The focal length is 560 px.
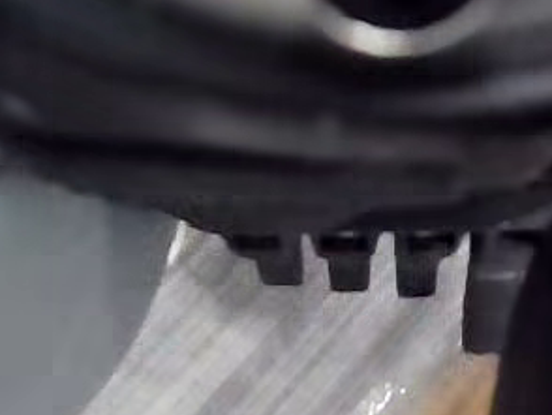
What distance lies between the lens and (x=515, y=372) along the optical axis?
65 millimetres

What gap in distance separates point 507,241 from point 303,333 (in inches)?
25.26

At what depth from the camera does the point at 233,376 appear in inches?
28.74

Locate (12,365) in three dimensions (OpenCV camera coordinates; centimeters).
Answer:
(-4.8, 2.9, 11.0)

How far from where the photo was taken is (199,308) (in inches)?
27.88

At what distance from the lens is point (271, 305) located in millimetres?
726

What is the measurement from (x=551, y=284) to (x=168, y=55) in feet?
0.148

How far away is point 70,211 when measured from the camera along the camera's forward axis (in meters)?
0.114

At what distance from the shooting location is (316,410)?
76.4cm

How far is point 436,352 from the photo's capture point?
0.714 meters

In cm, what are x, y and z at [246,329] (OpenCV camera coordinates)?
(-3.8, 15.7, 72.4)

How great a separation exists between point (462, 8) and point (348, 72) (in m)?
0.011

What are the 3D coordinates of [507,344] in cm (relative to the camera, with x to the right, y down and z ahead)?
(3.0, 1.8, 6.9)

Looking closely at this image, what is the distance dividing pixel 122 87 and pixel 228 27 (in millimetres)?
11

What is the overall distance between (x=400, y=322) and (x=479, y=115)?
75.6 centimetres

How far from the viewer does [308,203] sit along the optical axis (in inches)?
2.71

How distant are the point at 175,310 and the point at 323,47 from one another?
68.0 cm

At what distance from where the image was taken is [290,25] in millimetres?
50
